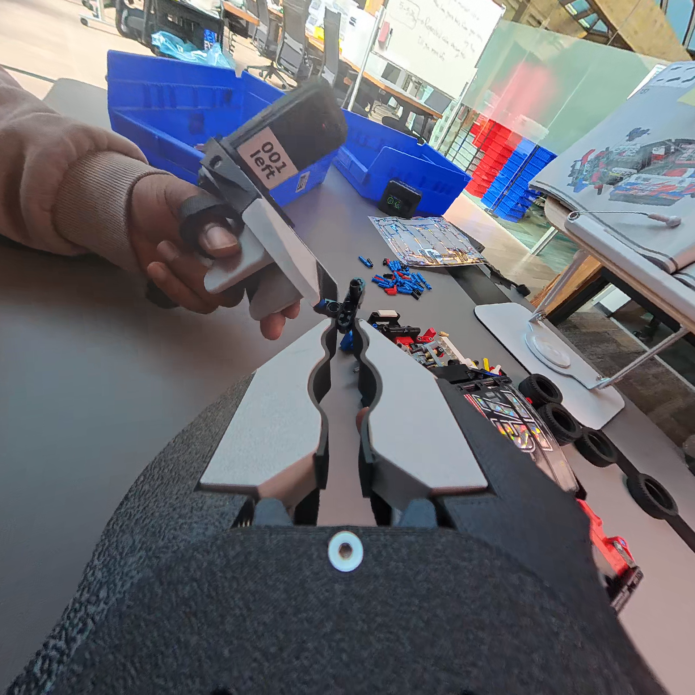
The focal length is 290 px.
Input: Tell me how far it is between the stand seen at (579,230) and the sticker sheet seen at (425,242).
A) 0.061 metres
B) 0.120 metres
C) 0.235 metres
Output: C)
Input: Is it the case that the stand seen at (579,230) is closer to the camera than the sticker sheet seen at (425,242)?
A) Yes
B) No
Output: A)
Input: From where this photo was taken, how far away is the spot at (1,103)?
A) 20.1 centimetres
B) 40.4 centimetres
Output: A)
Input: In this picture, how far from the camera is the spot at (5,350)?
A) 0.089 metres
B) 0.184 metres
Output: B)
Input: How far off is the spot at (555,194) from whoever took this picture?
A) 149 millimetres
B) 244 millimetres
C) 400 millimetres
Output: C)
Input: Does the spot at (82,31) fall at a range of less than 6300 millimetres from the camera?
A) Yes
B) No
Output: A)
